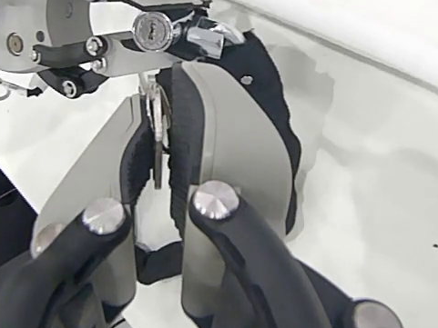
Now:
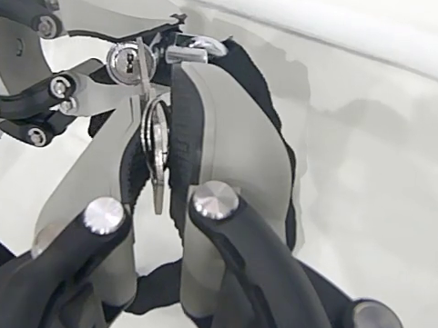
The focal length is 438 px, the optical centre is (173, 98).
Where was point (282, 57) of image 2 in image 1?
[309, 63]
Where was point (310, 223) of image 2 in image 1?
[314, 217]
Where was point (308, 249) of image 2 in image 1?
[311, 243]
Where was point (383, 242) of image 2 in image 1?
[379, 244]
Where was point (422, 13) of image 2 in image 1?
[433, 29]
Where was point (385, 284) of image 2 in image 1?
[376, 286]
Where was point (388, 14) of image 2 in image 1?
[403, 27]
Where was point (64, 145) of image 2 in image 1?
[104, 125]
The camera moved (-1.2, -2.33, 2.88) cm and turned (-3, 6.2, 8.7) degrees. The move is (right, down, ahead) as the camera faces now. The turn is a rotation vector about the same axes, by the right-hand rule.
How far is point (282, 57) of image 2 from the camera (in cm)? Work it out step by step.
Same point in image 1: (309, 63)
Lens distortion: small
Corrected for the turn = (309, 63) rotated by (3, -6.2, -8.7) degrees = (251, 25)
Disparity in y = 25 - 57 = -32 px
Pixels from centre = 25 - 98 = -73 px
Depth = (focal length * move down - pixels from centre * move ahead) / disparity = (438 * (-2.33) - (-73) * 2.88) / (-32) = (-1020.54 - (-210.24)) / (-32) = -810.3 / (-32) = 25.3 cm
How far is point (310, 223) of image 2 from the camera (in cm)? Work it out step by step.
Same point in image 1: (314, 217)
Lens distortion: small
Corrected for the turn = (314, 217) rotated by (3, -6.2, -8.7) degrees = (276, 171)
Disparity in y = 171 - 223 = -52 px
Pixels from centre = 171 - 98 = 73 px
Depth = (focal length * move down - pixels from centre * move ahead) / disparity = (438 * (-2.33) - 73 * 2.88) / (-52) = (-1020.54 - 210.24) / (-52) = -1230.78 / (-52) = 23.7 cm
